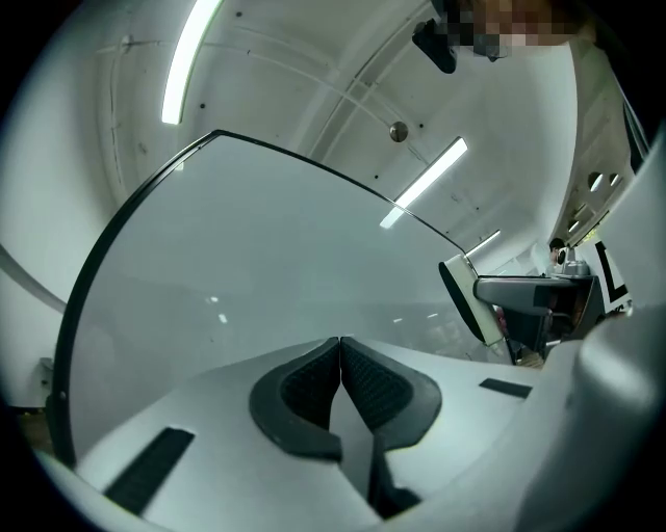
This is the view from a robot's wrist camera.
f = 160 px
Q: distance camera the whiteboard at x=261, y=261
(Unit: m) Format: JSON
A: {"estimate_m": 0.147}
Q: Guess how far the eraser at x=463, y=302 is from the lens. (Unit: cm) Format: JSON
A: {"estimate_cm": 14.6}
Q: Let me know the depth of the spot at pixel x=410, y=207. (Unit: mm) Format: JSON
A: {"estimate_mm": 2815}
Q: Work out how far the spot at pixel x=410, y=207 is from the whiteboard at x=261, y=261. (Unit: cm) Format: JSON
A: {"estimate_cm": 327.3}
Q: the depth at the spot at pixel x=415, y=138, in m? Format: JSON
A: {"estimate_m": 1.819}
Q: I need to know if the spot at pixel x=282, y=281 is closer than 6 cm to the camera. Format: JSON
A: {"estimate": false}
